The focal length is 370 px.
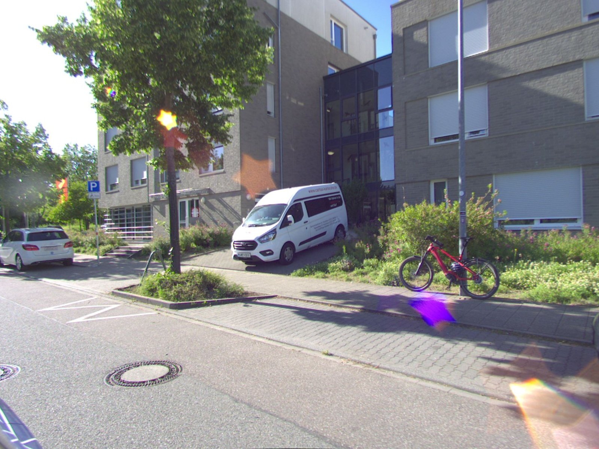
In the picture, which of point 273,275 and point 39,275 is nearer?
point 273,275

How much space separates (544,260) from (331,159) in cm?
1879

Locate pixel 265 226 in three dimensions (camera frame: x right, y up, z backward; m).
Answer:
(-1.06, -0.05, -11.71)

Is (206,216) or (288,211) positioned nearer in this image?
(288,211)

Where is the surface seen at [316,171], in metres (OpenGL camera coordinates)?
(1.01, 3.09, -22.57)

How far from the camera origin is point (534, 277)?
25.9ft

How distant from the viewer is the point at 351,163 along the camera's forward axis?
2574 cm

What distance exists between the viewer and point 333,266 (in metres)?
10.5

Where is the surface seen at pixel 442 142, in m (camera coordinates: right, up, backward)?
(5.32, 2.98, -14.00)

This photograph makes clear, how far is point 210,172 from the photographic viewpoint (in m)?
19.6

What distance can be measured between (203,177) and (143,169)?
6.76 metres

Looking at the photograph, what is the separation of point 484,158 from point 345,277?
6886 millimetres

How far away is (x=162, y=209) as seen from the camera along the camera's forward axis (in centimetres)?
2233

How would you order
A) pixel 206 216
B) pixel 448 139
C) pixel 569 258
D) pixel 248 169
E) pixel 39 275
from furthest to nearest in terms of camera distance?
pixel 206 216 → pixel 248 169 → pixel 448 139 → pixel 39 275 → pixel 569 258

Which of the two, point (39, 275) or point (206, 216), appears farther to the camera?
point (206, 216)

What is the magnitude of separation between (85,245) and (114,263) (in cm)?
792

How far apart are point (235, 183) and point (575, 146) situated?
519 inches

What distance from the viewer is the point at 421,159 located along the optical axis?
46.5 ft

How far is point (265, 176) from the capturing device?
19.2 metres

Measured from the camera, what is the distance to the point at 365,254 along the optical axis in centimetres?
1134

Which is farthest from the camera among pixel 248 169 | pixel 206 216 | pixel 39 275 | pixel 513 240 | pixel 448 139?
pixel 206 216

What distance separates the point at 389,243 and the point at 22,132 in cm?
1696

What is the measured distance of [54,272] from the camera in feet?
43.0
